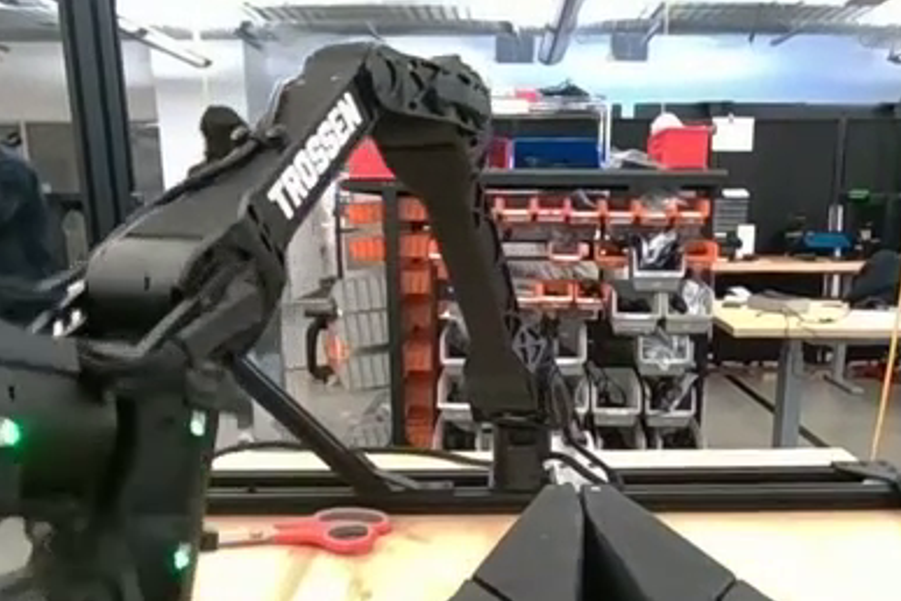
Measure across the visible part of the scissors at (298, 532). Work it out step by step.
Physical size ≈ 15.2 cm
Edges: (217, 532), (387, 532)
Size in the image = 387 - 217 = 170 px
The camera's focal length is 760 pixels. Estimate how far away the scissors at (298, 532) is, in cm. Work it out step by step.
Depth = focal length * physical size / size in the image = 760 * 15.2 / 170 = 68.0 cm
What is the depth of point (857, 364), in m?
3.878
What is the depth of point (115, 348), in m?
0.303
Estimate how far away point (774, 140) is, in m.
3.927
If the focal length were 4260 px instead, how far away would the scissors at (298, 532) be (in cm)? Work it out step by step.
Depth = focal length * physical size / size in the image = 4260 * 15.2 / 170 = 380.9 cm
